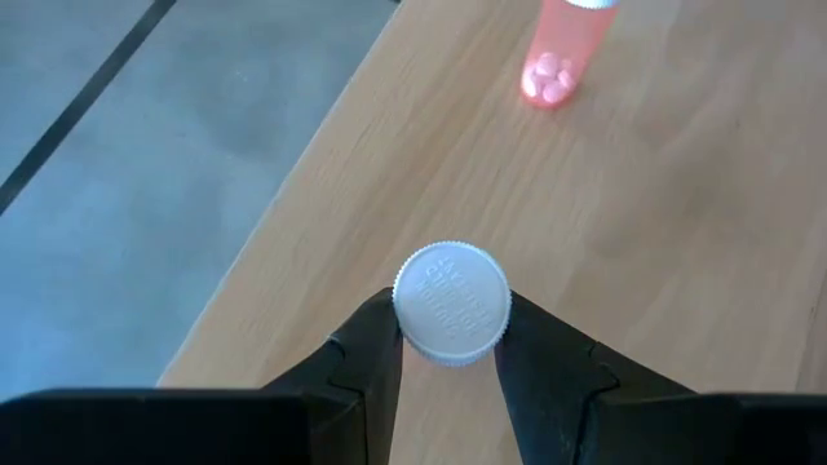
I need the 3D location of the pink medicine bottle in the camera's coordinate frame (x right, y down, z forward). What is it in inches?
[2.0, -2.7, 5.1]
